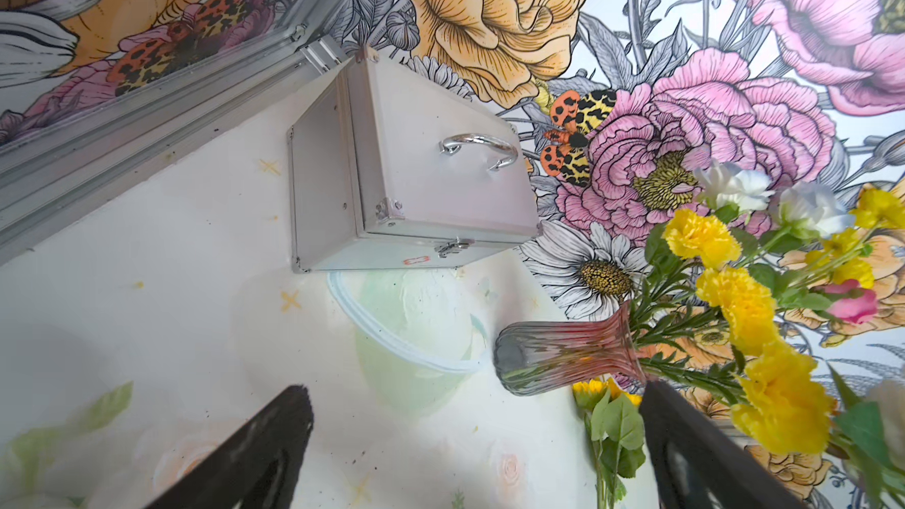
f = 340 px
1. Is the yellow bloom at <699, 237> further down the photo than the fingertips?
No.
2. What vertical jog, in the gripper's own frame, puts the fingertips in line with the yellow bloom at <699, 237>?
Move the gripper 83 mm down.
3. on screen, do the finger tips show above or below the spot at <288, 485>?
The finger tips appear above the spot at <288, 485> in the shot.
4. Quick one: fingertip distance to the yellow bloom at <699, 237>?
Around 320 mm to the yellow bloom at <699, 237>.
